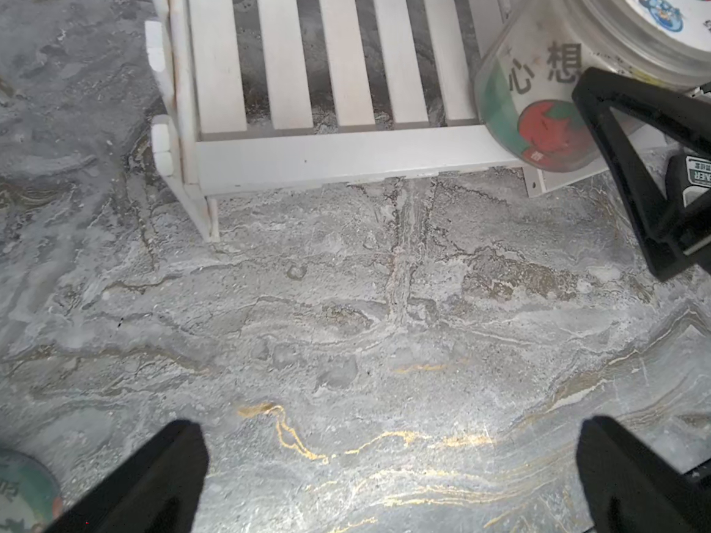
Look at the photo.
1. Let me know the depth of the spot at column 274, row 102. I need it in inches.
Around 7.6in.
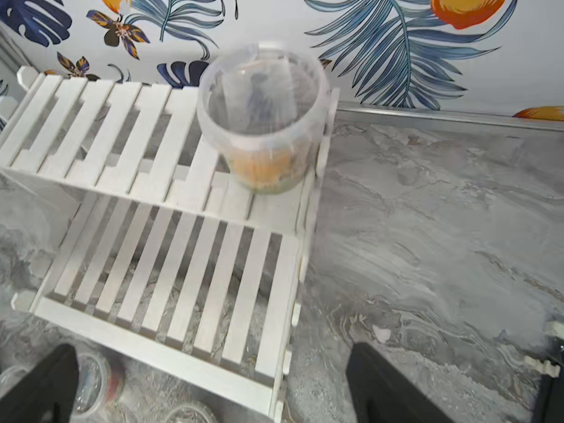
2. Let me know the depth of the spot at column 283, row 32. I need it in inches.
Around 19.1in.
